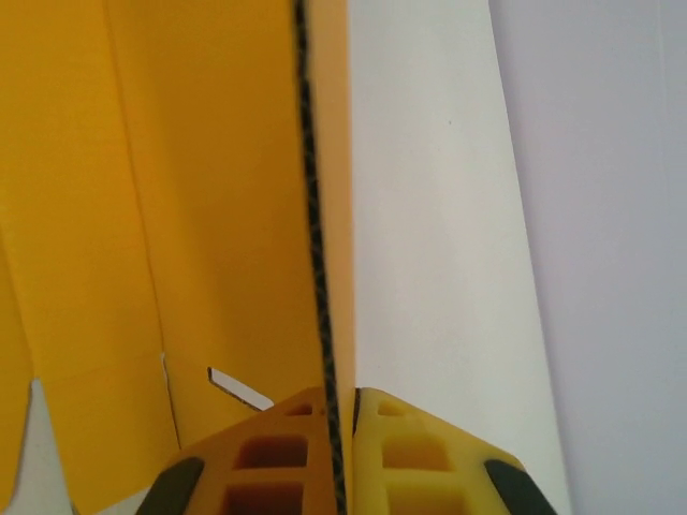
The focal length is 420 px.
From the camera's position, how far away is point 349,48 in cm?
24.1

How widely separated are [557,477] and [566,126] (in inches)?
15.57

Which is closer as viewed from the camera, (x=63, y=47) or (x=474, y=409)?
(x=63, y=47)

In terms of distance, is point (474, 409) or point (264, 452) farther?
point (474, 409)

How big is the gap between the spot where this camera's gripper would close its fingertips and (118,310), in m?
0.106

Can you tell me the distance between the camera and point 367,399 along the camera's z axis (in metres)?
0.086

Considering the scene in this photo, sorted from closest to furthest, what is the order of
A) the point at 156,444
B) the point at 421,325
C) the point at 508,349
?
1. the point at 156,444
2. the point at 421,325
3. the point at 508,349

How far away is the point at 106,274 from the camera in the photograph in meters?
0.151

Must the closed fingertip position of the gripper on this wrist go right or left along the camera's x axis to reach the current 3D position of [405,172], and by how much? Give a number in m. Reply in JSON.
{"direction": "right", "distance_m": 0.038}

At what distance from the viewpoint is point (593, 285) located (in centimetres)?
40.7

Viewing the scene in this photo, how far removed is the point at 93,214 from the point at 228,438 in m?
0.115

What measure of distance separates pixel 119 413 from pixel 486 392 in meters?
0.296

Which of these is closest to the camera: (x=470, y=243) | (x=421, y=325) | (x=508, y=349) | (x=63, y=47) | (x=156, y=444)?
(x=63, y=47)

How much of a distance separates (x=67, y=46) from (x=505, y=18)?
1.190 feet

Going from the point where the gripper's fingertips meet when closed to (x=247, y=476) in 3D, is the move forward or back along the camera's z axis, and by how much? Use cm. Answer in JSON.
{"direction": "back", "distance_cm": 3.4}

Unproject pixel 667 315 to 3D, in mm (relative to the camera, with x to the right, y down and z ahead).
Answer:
(289, 53, 373)

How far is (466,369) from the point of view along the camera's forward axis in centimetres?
33.4

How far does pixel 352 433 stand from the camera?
0.070 meters

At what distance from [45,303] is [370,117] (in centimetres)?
19.2

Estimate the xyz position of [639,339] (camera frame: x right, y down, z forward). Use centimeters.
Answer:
(28.1, 7.9, 39.7)

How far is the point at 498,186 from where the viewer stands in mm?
377

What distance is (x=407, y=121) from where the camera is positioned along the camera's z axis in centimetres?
28.1

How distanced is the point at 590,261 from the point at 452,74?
22.4 centimetres

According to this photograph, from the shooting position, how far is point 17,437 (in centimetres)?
13.1

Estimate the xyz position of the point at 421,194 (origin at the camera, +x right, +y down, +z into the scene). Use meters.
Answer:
(0.052, -0.043, 0.291)

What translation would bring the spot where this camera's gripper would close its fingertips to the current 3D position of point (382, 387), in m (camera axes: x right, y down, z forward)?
(0.022, 0.046, 0.166)

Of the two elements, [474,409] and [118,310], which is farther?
[474,409]
